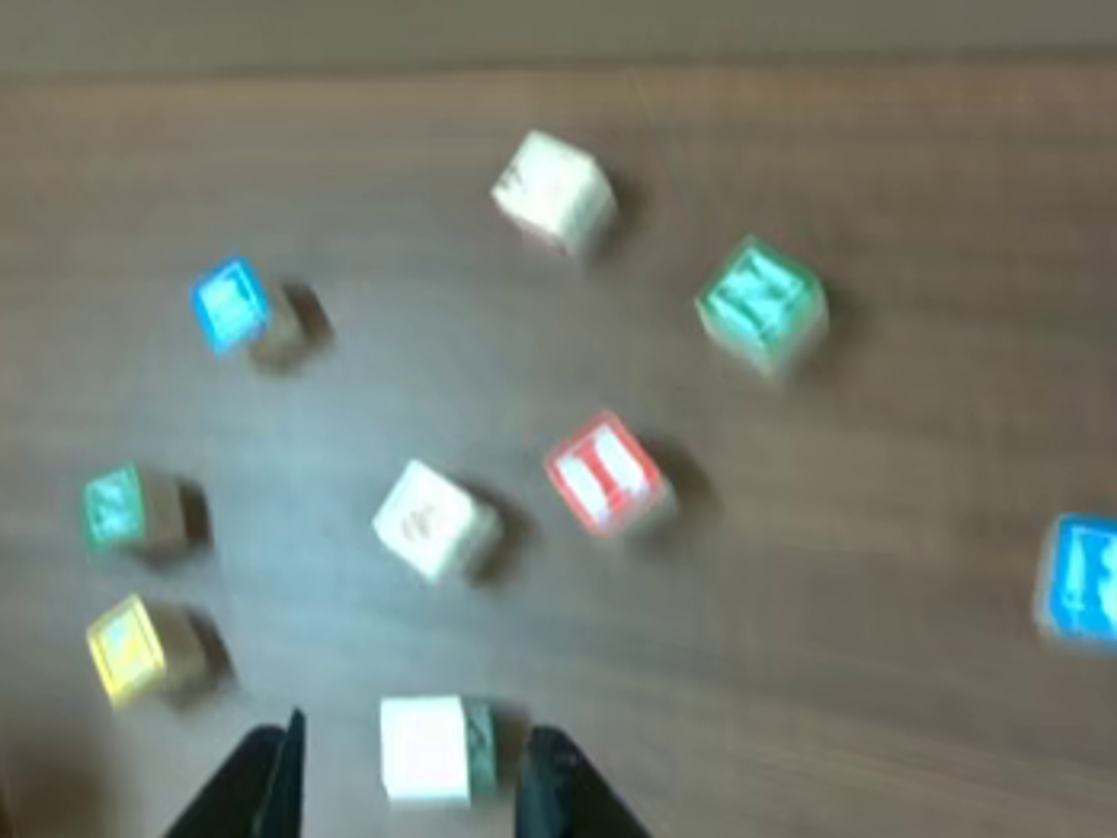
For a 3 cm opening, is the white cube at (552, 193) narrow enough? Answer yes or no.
no
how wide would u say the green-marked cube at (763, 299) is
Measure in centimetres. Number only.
4.0
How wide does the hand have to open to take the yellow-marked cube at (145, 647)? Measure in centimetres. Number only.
3.8
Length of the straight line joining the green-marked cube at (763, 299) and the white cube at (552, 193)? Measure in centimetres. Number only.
9.0
